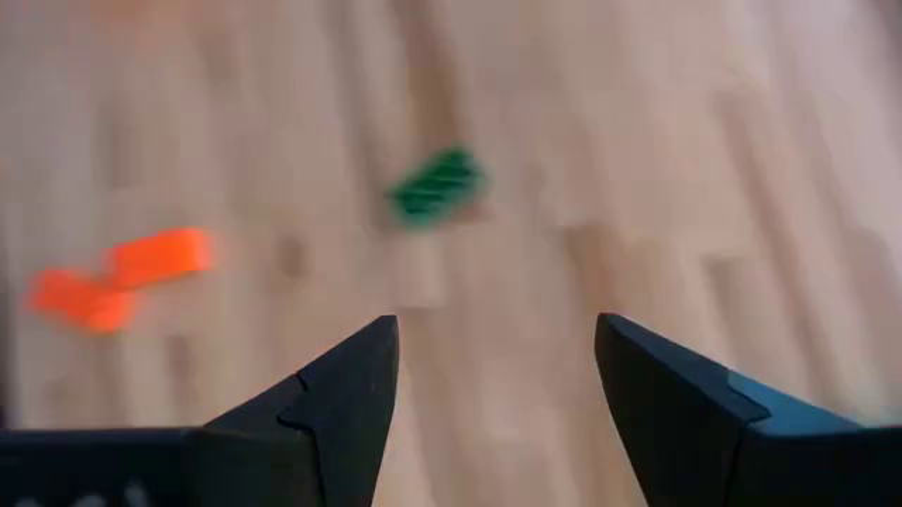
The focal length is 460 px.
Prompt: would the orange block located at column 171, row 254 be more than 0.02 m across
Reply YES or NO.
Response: YES

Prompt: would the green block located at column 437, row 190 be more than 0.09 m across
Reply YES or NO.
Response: NO

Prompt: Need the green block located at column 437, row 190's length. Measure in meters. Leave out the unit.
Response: 0.065

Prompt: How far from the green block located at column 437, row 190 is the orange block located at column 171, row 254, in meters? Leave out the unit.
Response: 0.203

